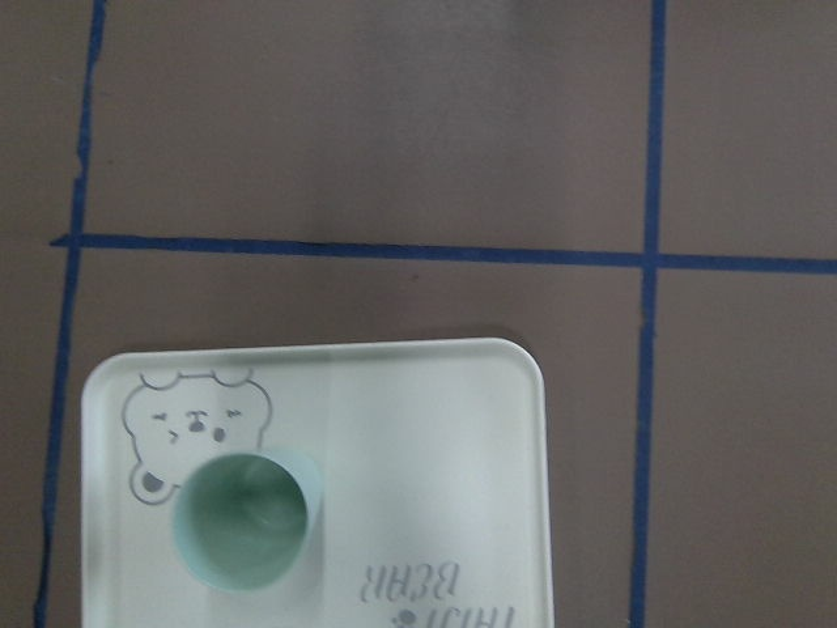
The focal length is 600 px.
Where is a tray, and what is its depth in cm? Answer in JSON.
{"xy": [423, 432], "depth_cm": 40.7}
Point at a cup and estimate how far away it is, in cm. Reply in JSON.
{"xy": [249, 506], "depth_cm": 40.5}
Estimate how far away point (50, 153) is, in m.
0.43
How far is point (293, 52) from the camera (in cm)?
43.0
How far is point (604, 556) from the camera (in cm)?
39.9
